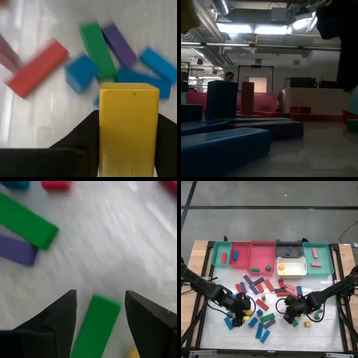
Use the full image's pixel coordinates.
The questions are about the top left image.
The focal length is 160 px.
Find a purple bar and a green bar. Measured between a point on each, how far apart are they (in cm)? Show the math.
Purple bar: pixel (118, 44), depth: about 25.1 cm
Green bar: pixel (98, 49), depth: about 24.0 cm
Difference across the image: about 3.3 cm
Depth difference = 25.1 - 24.0 = 1.1 cm
Distance = sqrt(difference across the image^2 + depth difference^2) = sqrt(3.3^2 + 1.1^2) = 3.5 cm
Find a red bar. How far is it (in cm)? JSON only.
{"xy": [37, 68], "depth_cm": 21.4}
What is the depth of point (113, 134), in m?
0.08
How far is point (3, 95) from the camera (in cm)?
21.3
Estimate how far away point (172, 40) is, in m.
0.29
